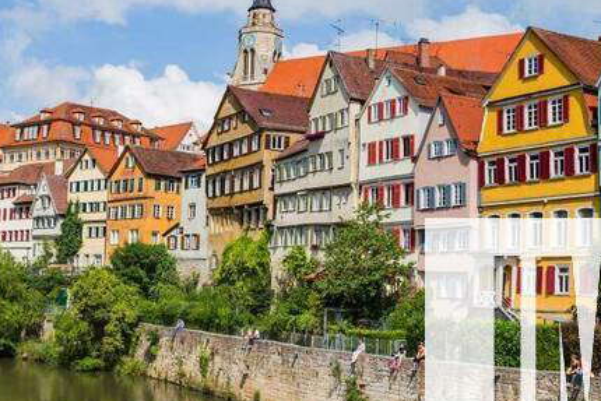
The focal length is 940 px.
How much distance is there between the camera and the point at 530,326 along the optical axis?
2557 cm

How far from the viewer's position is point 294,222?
152ft

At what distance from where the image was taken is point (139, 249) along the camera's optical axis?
53256mm

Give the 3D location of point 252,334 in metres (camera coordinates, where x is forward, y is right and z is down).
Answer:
(35.77, -1.83, 5.08)

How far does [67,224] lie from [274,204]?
23384 mm

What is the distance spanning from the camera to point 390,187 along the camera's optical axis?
40.3 m

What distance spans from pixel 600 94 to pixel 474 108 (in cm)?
751

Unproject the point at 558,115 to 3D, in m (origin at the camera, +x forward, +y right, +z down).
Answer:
(33.07, 8.99, -2.97)

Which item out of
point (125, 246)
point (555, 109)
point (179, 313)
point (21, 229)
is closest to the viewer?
point (555, 109)

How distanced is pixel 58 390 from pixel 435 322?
19497 millimetres

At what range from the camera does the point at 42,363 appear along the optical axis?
49.1 meters

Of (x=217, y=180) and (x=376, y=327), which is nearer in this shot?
(x=376, y=327)

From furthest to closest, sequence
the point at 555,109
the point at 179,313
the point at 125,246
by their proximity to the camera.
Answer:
the point at 125,246, the point at 179,313, the point at 555,109

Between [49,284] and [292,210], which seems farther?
[49,284]

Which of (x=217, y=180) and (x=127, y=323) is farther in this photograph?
(x=217, y=180)

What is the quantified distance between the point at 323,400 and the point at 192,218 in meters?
30.1

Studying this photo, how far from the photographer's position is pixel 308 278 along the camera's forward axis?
3960cm

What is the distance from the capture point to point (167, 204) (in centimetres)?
6205

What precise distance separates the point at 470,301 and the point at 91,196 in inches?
1524

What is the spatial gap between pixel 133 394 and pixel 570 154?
2004 centimetres

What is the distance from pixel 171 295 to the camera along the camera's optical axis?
1843 inches

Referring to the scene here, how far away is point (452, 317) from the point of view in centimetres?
2960

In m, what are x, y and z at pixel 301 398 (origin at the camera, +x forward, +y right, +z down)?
(31.89, 0.02, 6.69)
